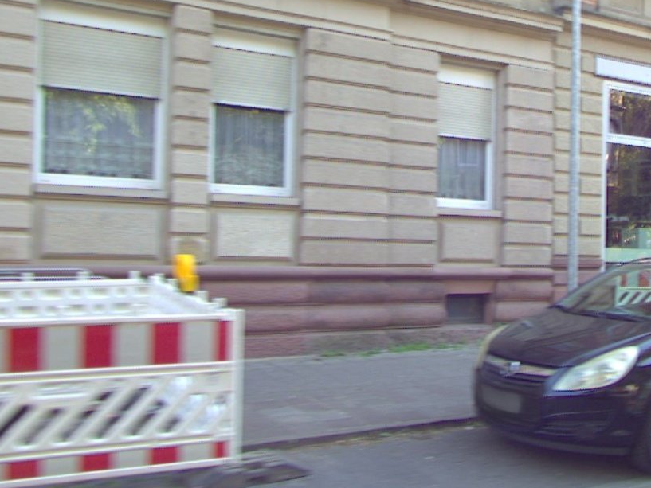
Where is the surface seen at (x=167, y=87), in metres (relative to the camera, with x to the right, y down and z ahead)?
(-1.77, -1.70, 9.03)

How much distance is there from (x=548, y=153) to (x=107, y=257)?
648 cm

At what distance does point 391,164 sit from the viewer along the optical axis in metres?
10.4

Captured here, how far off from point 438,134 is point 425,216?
1.28 metres

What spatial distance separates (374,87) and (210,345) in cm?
581

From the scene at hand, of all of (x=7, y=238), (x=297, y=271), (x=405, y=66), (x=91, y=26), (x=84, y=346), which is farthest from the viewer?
(x=405, y=66)

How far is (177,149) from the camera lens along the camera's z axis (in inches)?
354

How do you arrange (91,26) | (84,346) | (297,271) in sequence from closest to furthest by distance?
(84,346), (91,26), (297,271)

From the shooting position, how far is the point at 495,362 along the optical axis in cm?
579

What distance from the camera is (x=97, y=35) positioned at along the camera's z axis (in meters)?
8.90

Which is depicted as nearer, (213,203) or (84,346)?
(84,346)

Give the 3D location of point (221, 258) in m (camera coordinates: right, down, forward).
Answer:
(-1.21, 0.16, 9.36)

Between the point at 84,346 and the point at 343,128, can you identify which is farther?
the point at 343,128

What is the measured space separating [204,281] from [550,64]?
6.14 meters

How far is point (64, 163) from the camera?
8880 millimetres

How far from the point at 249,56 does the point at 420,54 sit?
2.36 metres

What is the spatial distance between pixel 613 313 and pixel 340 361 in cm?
389

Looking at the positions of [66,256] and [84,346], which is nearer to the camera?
[84,346]

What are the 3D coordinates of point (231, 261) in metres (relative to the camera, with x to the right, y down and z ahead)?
(-1.08, 0.19, 9.27)

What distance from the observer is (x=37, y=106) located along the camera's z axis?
8742 mm

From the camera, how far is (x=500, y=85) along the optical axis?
11.2 meters

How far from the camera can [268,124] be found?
9.89 metres

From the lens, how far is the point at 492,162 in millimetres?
11236
